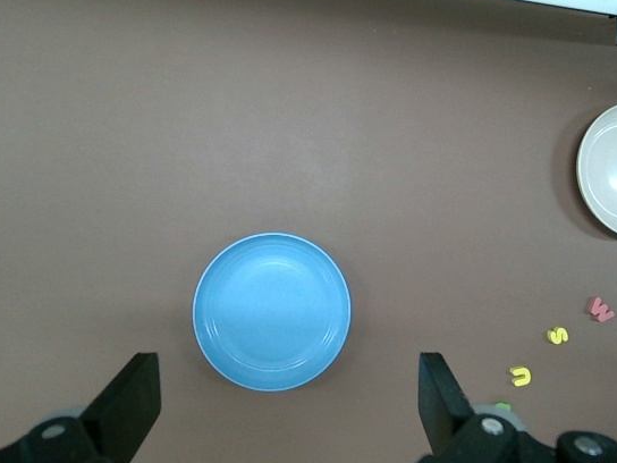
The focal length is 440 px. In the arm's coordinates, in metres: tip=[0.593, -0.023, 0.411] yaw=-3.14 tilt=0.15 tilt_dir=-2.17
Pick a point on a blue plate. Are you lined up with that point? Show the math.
Blue plate: at (272, 295)
Going straight down, the gripper lands at: (284, 255)
Error right in the picture ~ -0.016 m
Error up in the picture ~ -0.052 m
Picture right, in the arm's axes = (cos(yaw), sin(yaw)) = (cos(-3.14), sin(-3.14)) = (-1.000, -0.002)
Picture up, in the arm's axes = (-sin(yaw), cos(yaw)) = (0.002, -1.000)
Move = error right * picture right + error up * picture up = -0.016 * (-1.000, -0.002) + (-0.052) * (0.002, -1.000) = (0.016, 0.052) m
Goal = tip + move = (0.593, -0.023) + (0.016, 0.052) = (0.609, 0.029) m
Distance to move = sqrt(0.016**2 + 0.052**2) = 0.054 m
Lined up (within 0.02 m)? 0.054 >= 0.02, so no
